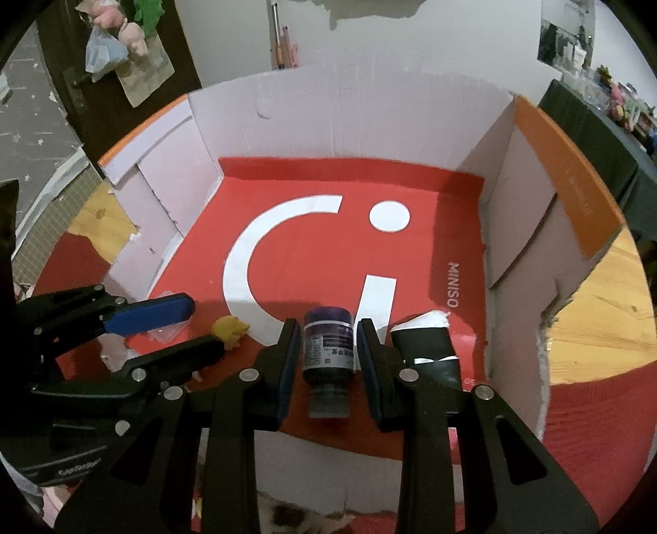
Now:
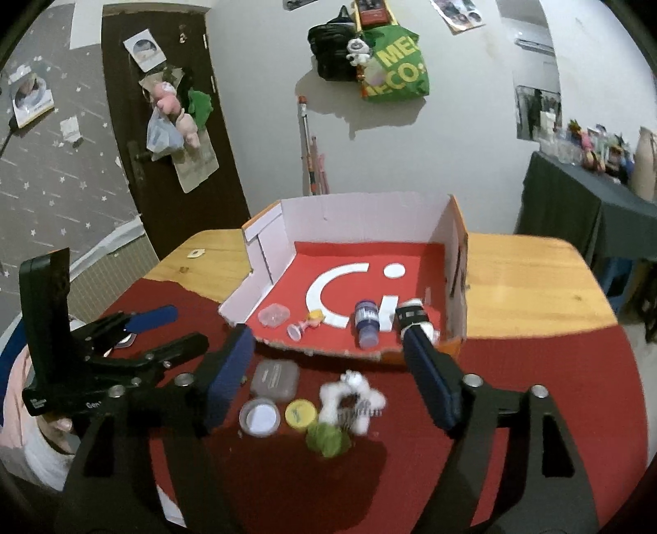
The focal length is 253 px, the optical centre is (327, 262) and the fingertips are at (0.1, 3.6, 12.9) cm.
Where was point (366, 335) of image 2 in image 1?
[323, 411]
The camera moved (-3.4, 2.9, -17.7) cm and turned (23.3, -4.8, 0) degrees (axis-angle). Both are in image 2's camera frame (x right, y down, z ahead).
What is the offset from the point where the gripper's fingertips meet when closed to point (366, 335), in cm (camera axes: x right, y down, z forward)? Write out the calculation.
In image 1: (323, 411)
Lens distortion: large, but it mostly cancels out here
With the camera's turn undone = (323, 411) rotated by (-23.3, 4.8, 0) degrees = (348, 608)
Disparity in y = 608 - 335 = 273 px
Pixels from centre = 608 - 262 = 346 px
Depth = (focal length * move down - pixels from centre * move ahead) / disparity = (253 * 2.9 - 346 * (-17.7)) / 273 = (733.7 - (-6124.2)) / 273 = 6857.9 / 273 = 25.1 cm
Right of the camera: about 4.1 cm
Down from the camera: about 7.6 cm
From the fingertips = (right, down, depth) - fingertips = (4.1, 7.6, 25.1) - (0.1, 3.6, 12.9) = (4.0, 4.0, 12.2) cm
Between the fingers? no
